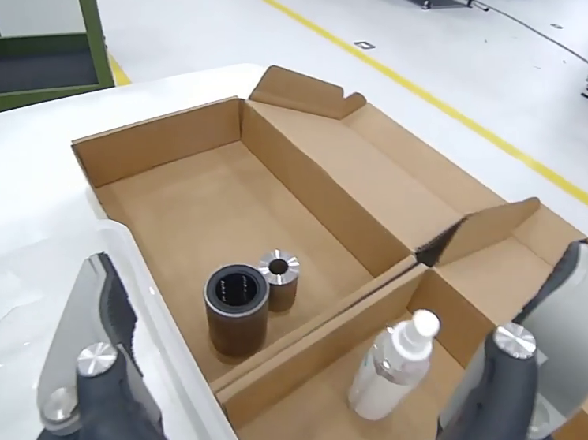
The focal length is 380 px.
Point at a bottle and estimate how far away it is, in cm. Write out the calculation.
Position in the image: (396, 361)
Edges: (370, 348), (422, 379)
Apparent size = sqrt((422 - 370)^2 + (379 - 348)^2) = 61 px
True size: about 3.9 cm
Depth = focal length * true size / apparent size = 380 * 3.9 / 61 = 24.3 cm
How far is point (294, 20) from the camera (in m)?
2.546
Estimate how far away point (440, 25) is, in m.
2.918
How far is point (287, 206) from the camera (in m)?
0.461
